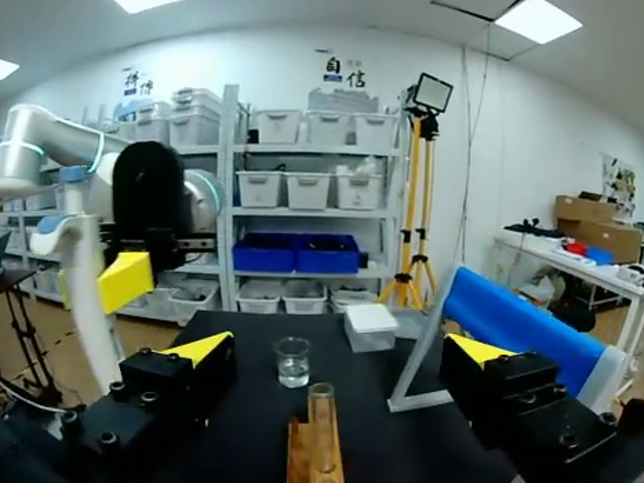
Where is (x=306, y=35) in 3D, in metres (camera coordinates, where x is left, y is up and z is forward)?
(0.167, 1.839, 2.129)

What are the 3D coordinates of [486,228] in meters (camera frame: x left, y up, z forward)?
(-1.602, 0.124, 2.526)

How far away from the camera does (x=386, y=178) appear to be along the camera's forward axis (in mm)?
2290

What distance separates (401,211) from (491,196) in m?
1.274

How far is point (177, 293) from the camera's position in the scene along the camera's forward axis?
6.397 ft

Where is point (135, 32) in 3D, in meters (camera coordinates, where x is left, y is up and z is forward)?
(1.847, 1.978, 1.813)

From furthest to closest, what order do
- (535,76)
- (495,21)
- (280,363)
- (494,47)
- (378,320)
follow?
(535,76) > (494,47) > (495,21) > (378,320) > (280,363)

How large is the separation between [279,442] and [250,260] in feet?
5.239

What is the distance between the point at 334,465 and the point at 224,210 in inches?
71.23

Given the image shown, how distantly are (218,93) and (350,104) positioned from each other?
1.165 metres

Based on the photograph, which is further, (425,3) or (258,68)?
(258,68)

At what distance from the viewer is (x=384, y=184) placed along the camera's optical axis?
231.6cm

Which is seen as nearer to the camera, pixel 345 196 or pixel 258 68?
pixel 345 196

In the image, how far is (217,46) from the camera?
2110mm

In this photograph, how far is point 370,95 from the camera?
224.7 centimetres

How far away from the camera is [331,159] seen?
2.223 m

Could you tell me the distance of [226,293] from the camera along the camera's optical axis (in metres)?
1.995

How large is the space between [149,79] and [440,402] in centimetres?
312.9

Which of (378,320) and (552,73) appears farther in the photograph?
(552,73)

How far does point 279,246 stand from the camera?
2179mm

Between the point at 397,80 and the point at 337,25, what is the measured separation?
2.550 feet

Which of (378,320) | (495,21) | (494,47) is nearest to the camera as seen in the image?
(378,320)

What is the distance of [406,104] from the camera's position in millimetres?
1563
